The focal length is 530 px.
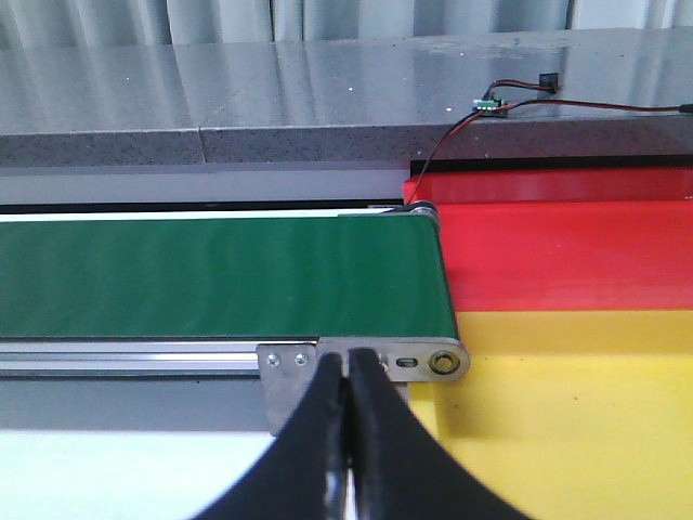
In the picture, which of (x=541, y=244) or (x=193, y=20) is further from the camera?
(x=193, y=20)

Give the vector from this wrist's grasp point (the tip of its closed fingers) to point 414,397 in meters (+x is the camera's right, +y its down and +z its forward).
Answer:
(0.037, 0.053, 0.186)

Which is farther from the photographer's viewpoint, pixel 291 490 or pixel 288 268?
pixel 288 268

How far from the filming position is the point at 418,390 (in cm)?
30.2

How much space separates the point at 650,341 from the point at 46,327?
381 millimetres

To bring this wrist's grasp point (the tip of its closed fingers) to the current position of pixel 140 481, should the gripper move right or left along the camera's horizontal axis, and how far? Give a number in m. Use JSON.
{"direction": "left", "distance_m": 0.116}

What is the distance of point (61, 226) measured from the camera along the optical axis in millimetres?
429

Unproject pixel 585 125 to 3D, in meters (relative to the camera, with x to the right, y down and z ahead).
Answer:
(0.237, -0.120, 0.525)

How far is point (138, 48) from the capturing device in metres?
1.070

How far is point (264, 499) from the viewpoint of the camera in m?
0.064

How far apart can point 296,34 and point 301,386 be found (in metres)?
0.920

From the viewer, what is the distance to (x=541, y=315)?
1.189 feet

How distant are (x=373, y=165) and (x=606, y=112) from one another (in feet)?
0.783

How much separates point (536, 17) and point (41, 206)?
3.160ft

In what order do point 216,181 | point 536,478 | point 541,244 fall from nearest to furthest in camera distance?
1. point 536,478
2. point 541,244
3. point 216,181

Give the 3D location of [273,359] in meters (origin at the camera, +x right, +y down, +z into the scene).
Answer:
(-0.038, 0.061, 0.294)

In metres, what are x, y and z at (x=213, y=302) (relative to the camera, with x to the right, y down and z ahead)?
(-0.079, 0.034, 0.325)

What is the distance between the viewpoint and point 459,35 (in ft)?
3.507

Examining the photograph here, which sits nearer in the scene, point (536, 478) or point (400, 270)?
point (536, 478)

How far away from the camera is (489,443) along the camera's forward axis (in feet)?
1.005

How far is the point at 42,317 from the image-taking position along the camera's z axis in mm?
320

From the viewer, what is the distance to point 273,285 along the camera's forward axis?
1.113 ft

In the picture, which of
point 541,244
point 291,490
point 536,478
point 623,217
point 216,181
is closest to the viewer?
point 291,490

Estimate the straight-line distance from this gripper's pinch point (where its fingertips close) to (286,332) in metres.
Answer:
0.184

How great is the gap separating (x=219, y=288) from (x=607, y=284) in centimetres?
31.0

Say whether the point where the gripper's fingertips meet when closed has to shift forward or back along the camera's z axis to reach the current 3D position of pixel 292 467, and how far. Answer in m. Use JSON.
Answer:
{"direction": "back", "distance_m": 0.045}

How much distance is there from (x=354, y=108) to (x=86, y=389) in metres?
0.396
